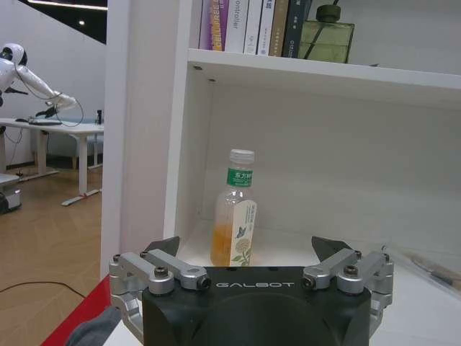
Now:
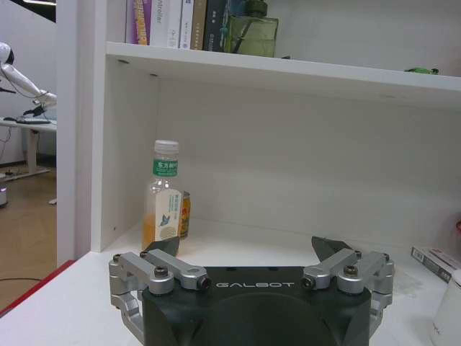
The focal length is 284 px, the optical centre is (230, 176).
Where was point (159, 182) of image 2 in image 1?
[233, 193]
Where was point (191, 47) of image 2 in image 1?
[270, 54]
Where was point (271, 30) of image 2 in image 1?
[345, 36]
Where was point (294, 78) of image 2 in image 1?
[379, 86]
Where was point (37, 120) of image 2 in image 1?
[49, 121]
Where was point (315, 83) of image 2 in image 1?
[394, 91]
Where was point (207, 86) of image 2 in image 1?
[263, 91]
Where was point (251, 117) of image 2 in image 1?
[307, 123]
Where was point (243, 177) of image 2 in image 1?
[298, 184]
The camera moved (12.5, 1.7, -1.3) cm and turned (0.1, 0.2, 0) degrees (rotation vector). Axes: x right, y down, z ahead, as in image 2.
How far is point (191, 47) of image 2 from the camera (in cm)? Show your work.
Same point in image 1: (270, 54)
Lens distortion: small
Corrected for the turn = (270, 54) rotated by (-0.1, -0.2, 0) degrees = (269, 55)
Disparity in x = 269 - 191 = 78 px
Pixels from centre = 269 - 230 = 39 px
Depth = (focal length × move right - pixels from centre × move ahead) / disparity = (284 × 12.5 - 39 × (-1.3)) / 78 = (3550 - (-50.7)) / 78 = 3600.7 / 78 = 46.2 cm
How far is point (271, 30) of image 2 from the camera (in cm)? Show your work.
Same point in image 1: (345, 36)
Lens distortion: small
Corrected for the turn = (345, 36) rotated by (-0.1, -0.2, 0) degrees = (344, 37)
Disparity in x = 344 - 271 = 73 px
Pixels from centre = 344 - 230 = 114 px
Depth = (focal length × move right - pixels from centre × move ahead) / disparity = (284 × 12.5 - 114 × (-1.3)) / 73 = (3550 - (-148.2)) / 73 = 3698.2 / 73 = 50.7 cm
